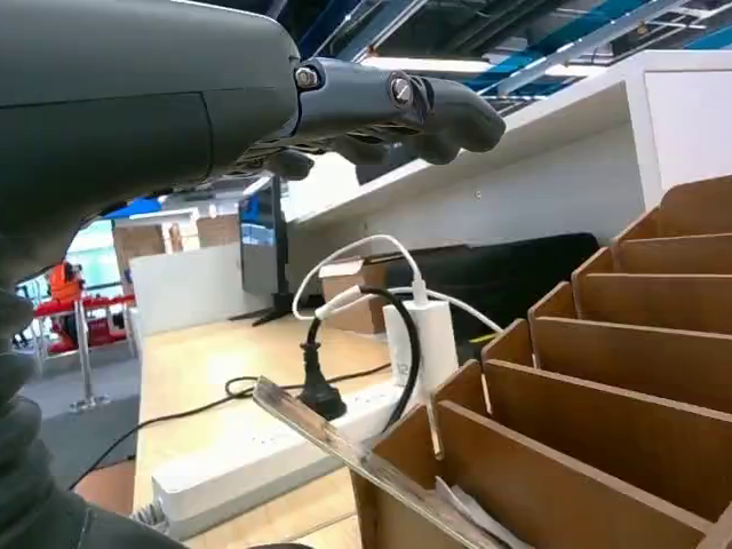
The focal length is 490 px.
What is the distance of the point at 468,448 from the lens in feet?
0.49

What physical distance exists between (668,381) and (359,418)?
230mm

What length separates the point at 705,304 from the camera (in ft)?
0.48

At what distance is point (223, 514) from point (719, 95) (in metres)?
0.49

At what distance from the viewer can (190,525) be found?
270 millimetres

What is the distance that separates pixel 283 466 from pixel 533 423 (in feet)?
0.62

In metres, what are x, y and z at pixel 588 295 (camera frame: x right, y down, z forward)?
(0.086, 0.008, 0.188)

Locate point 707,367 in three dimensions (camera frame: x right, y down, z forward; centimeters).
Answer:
(8.9, 2.4, 12.5)

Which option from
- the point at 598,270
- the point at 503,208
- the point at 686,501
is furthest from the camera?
the point at 503,208

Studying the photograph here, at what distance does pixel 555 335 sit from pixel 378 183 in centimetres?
66.2

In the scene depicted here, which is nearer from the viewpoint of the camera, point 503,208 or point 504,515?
point 504,515

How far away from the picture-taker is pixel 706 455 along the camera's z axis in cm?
10.8

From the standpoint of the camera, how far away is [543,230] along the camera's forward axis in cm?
71.5

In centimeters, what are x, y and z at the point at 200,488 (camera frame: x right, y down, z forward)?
(-9.2, 12.0, 27.1)

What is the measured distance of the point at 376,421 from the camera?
1.129 ft

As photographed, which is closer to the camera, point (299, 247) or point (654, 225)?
point (654, 225)

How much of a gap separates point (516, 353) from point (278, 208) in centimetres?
108.5

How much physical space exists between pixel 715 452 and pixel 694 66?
0.40m

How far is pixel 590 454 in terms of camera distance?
136 mm

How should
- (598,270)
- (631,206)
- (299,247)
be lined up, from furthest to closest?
1. (299,247)
2. (631,206)
3. (598,270)

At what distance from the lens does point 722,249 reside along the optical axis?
0.16 meters

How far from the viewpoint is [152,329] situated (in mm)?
1482
